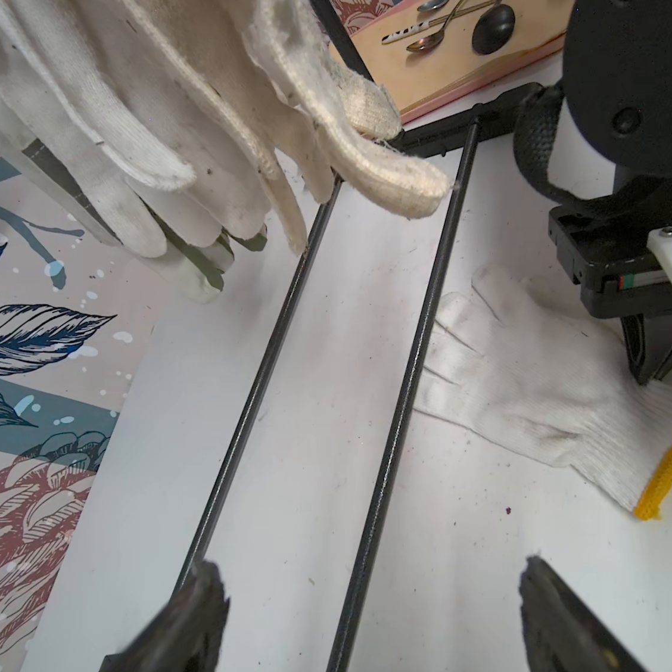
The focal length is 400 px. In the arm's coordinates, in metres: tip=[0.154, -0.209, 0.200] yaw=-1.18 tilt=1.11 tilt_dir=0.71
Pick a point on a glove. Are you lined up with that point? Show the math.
Glove: pixel (525, 376)
Going straight down, the gripper lands at: (545, 597)
Offset right in the picture ~ 0.017 m (measured in the arm's xy plane; from this camera angle, the point appears left of the landing spot)
Offset up in the picture ~ 0.128 m
Picture right, in the arm's axes = (cos(yaw), sin(yaw)) = (cos(-1.18), sin(-1.18)) = (0.381, -0.925)
Picture up, in the arm's axes = (-sin(yaw), cos(yaw)) = (0.925, 0.381)
Move = offset right * picture right + offset up * picture up = 0.017 * (0.381, -0.925) + 0.128 * (0.925, 0.381) = (0.125, 0.033) m
Goal = tip + move = (0.154, -0.209) + (0.125, 0.033) = (0.279, -0.176) m
Distance to move = sqrt(0.125**2 + 0.033**2) = 0.129 m
Lined up (within 0.02 m)? 0.129 >= 0.02, so no
